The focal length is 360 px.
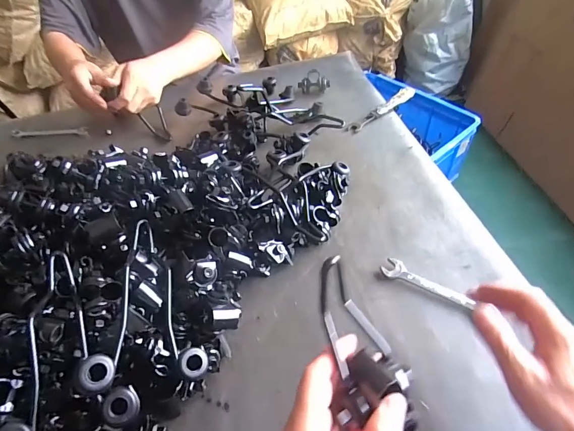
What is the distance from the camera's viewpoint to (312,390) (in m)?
0.255

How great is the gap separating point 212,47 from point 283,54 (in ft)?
3.602

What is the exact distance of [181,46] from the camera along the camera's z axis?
0.813 metres

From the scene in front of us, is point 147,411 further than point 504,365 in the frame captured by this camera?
Yes

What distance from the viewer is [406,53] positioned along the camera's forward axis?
6.482 ft

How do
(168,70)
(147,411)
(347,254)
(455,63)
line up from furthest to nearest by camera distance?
1. (455,63)
2. (168,70)
3. (347,254)
4. (147,411)

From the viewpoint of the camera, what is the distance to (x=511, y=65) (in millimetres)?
1649

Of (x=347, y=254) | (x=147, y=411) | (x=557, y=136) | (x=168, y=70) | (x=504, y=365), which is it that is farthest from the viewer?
(x=557, y=136)

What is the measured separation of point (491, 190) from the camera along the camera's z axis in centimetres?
156.2

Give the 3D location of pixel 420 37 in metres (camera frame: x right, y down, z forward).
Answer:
(0.683, -0.910, 1.865)

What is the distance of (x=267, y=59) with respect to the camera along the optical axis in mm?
1981

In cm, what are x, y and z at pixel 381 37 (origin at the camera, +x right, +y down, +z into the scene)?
(46.1, -86.7, 177.6)

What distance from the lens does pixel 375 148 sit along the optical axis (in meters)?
0.671

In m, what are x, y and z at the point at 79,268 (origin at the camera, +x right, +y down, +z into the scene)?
(-0.240, 0.061, 0.423)

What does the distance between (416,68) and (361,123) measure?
150.7 centimetres

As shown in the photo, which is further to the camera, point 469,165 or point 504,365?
point 469,165

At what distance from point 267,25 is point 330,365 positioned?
67.86 inches

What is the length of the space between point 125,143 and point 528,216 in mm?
1503

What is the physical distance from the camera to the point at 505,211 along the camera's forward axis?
1.506 metres

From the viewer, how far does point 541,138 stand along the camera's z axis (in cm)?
152.6

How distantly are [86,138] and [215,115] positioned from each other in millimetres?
305

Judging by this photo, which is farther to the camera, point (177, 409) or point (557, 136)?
point (557, 136)

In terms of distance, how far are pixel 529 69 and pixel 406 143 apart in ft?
4.229
